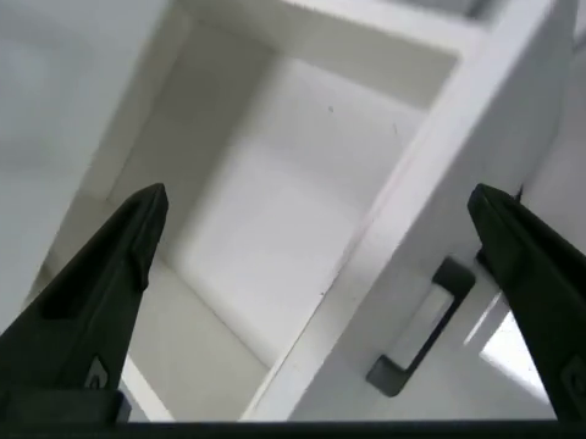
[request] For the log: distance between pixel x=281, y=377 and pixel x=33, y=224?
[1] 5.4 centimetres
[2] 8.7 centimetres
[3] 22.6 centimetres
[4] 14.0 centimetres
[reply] [3] 22.6 centimetres
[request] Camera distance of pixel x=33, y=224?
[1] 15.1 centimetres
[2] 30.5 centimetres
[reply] [2] 30.5 centimetres
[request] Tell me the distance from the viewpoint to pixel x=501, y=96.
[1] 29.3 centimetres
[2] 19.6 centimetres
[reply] [2] 19.6 centimetres
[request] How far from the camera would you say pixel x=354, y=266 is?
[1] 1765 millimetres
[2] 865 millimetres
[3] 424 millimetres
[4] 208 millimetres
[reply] [4] 208 millimetres
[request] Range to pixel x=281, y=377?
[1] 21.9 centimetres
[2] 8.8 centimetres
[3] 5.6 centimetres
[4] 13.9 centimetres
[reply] [1] 21.9 centimetres
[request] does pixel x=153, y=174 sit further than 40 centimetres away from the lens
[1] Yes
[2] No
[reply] [1] Yes
